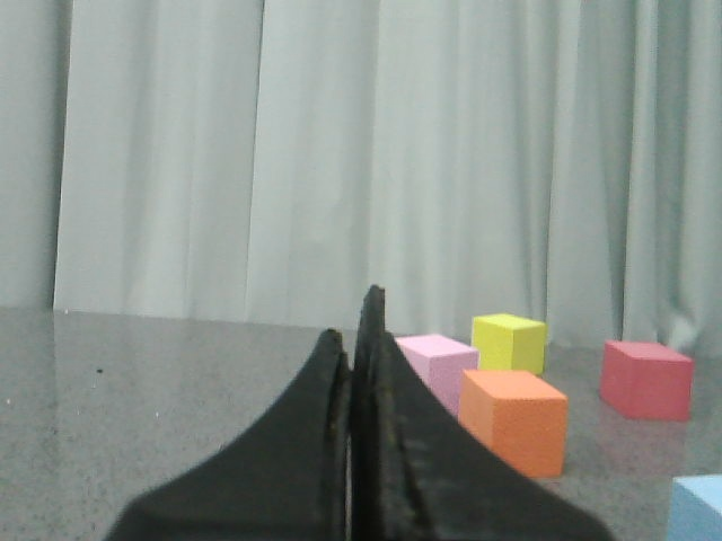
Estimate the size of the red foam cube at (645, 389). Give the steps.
Actual size ≈ 8.2 cm
Endpoints: (644, 419), (648, 342)
Size in the image = √((648 − 644)² + (419 − 342)²) = 77 px
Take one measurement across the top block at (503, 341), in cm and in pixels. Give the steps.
Actual size ≈ 8.5 cm
Endpoints: (471, 339), (544, 345)
Size in the image = √((544 − 471)² + (345 − 339)²) = 73 px
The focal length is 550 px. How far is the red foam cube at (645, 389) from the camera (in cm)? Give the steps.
Depth = focal length × actual size / size in the image = 550 × 8.2 / 77 = 58.6 cm
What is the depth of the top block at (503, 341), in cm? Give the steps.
Depth = focal length × actual size / size in the image = 550 × 8.5 / 73 = 64.0 cm
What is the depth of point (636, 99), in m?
0.767
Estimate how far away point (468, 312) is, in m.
0.809
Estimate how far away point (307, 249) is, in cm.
81.7
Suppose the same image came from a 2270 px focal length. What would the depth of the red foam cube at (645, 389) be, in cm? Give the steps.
Depth = focal length × actual size / size in the image = 2270 × 8.2 / 77 = 241.7 cm
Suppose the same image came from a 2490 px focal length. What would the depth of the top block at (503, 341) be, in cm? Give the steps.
Depth = focal length × actual size / size in the image = 2490 × 8.5 / 73 = 289.9 cm
